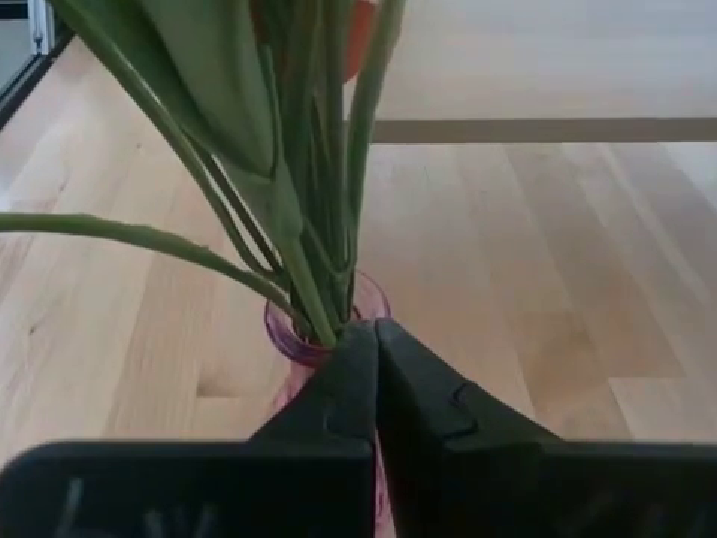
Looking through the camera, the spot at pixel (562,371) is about 0.291 m away.
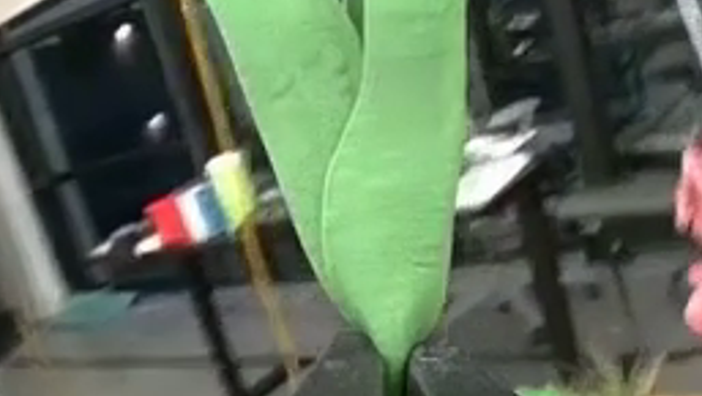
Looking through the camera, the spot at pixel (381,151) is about 0.101 m away.
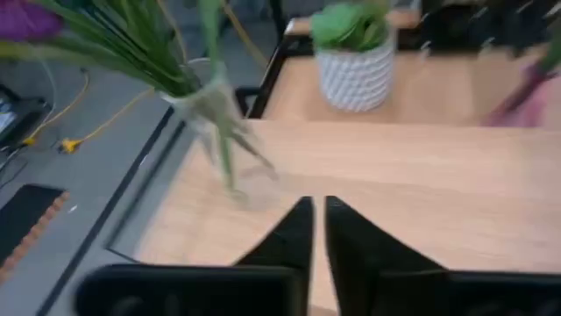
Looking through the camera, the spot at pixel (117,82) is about 2.608 m away.
